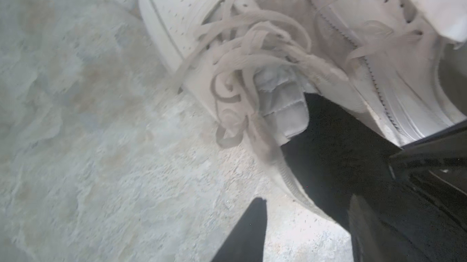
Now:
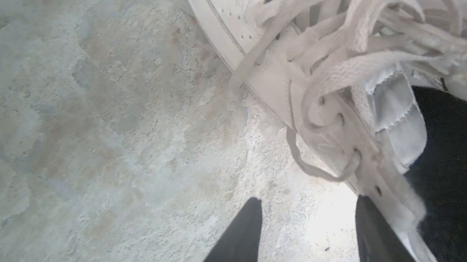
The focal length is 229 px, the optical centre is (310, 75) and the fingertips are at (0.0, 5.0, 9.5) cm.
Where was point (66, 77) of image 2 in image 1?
[109, 36]
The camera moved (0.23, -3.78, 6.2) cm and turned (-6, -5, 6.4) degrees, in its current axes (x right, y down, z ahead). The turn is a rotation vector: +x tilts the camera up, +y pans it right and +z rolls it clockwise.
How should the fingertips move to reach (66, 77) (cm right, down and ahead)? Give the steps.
Match in image 1: (109, 36)
Lens distortion: small
Without the rotation = (109, 36) rotated by (6, 5, -6.4) degrees = (135, 35)
Disparity in x = 135 - 66 = 69 px
Pixels from centre = 135 - 310 = -175 px
Depth = (focal length × move right - pixels from centre × move ahead) / disparity = (229 × 0.23 - (-175) × 6.2) / 69 = (52.67 - (-1085)) / 69 = 1137.67 / 69 = 16.5 cm
Right of the camera = (x - centre x) × depth / focal length = (66 - 310) × 16.5 / 229 = -17.6 cm
Down from the camera = (y - centre y) × depth / focal length = (77 - 75) × 16.5 / 229 = 0.1 cm
From the fingertips = (right, down, depth) - fingertips = (-17.6, 0.1, 16.5) - (0.0, 5.0, 9.5) = (-17.6, -4.9, 7.0) cm
If I closed now, would that point be between the fingertips? no
